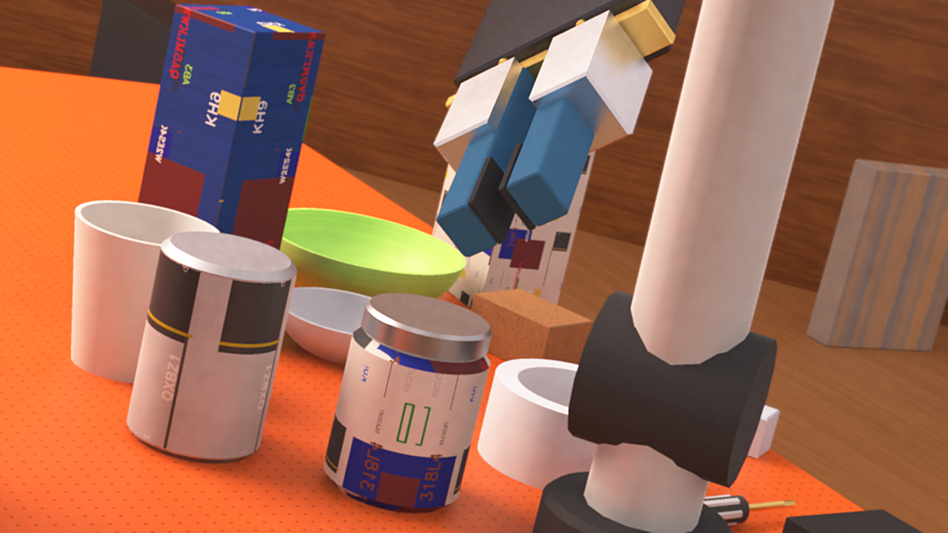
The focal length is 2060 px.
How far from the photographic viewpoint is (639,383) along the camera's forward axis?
3.397 feet

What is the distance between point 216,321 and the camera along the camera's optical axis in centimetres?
107.8

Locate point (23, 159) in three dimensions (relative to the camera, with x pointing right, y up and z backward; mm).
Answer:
(-358, 85, -1635)

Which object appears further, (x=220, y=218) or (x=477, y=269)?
(x=477, y=269)

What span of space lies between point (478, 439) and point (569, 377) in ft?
0.224

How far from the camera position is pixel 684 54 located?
15.347 feet

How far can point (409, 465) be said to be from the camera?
1.087 metres

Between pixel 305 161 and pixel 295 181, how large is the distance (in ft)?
0.280

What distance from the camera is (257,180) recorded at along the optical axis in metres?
1.309

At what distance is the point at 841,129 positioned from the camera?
183.26 inches

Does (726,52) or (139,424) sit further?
(139,424)

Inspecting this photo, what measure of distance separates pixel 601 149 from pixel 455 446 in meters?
3.691

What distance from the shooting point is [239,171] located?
4.235 ft

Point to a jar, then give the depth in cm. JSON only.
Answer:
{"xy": [409, 403], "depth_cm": 107.8}

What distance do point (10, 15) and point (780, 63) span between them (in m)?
4.174

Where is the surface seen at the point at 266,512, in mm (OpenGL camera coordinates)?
(-106, -127, -1059)

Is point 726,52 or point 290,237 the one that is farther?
point 290,237

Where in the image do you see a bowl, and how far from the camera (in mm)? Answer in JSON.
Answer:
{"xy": [368, 251], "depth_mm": 1524}

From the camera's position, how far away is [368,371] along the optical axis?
108.4 cm
